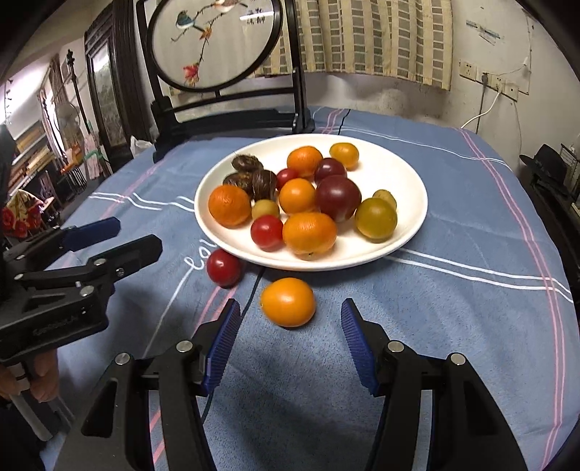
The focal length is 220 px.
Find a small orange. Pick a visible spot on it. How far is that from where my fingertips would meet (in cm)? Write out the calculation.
Where the fingertips would meet: at (293, 308), depth ≈ 12.9 cm
Small orange: at (287, 301), depth ≈ 14.3 cm
Ahead = object depth - fingertip depth = 14.3 - 12.9 = 1.4 cm
Right of the fingertips ≈ -0.4 cm
Down from the fingertips ≈ 0.0 cm
Straight-line distance = √(ahead² + right² + down²) = √(1.4² + (-0.4)² + 0.0²) = 1.5 cm
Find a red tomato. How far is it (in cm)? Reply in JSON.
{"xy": [224, 267], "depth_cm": 17.5}
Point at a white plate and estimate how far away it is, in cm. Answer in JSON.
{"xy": [406, 239], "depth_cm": 15.9}
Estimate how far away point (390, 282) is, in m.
0.172
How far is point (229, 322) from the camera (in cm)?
10.0
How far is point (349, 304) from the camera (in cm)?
11.4
